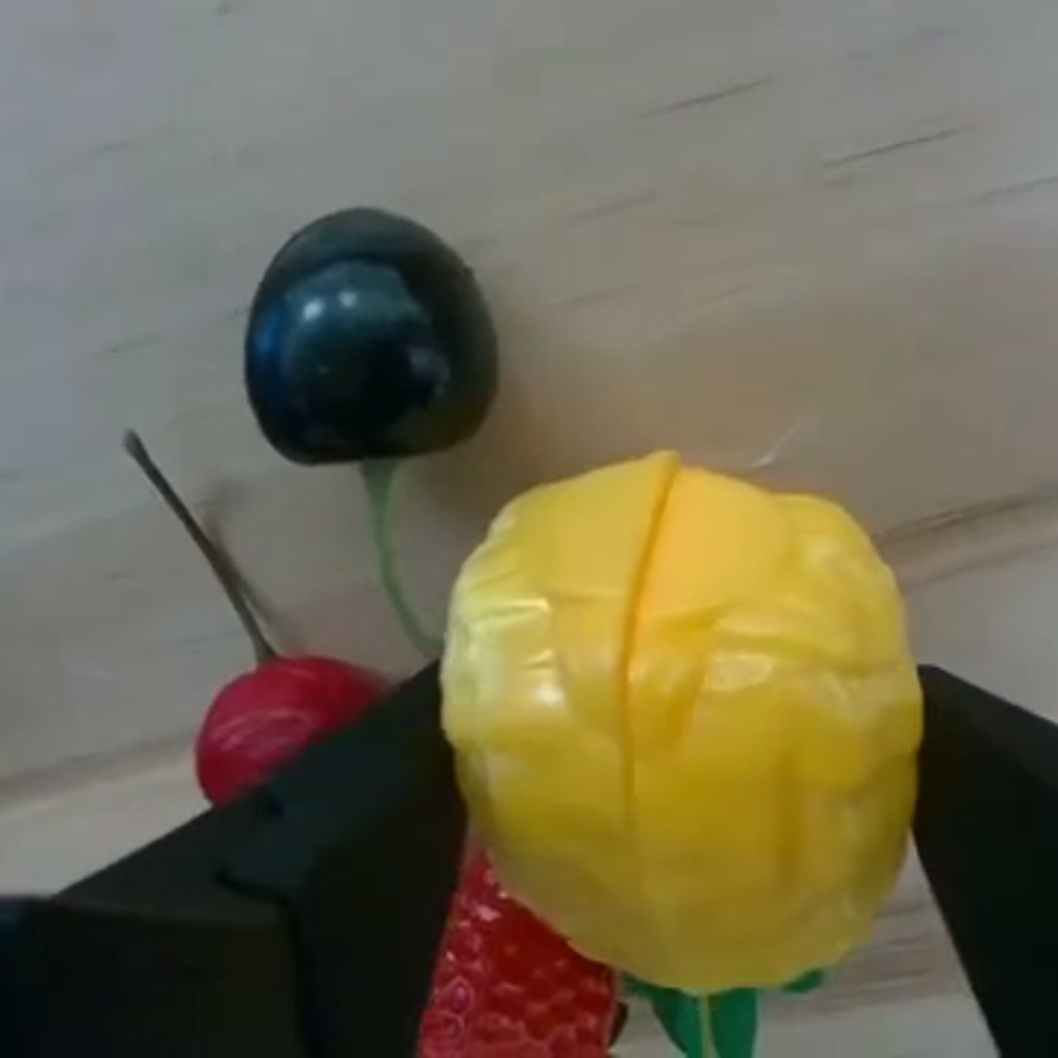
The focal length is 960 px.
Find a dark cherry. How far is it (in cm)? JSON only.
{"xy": [371, 333], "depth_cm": 8.8}
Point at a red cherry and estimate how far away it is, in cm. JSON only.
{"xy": [274, 721], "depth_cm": 10.6}
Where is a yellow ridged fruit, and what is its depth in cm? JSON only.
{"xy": [683, 721], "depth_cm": 8.0}
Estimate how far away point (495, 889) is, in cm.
11.9
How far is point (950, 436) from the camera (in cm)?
11.0
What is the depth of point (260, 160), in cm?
9.8
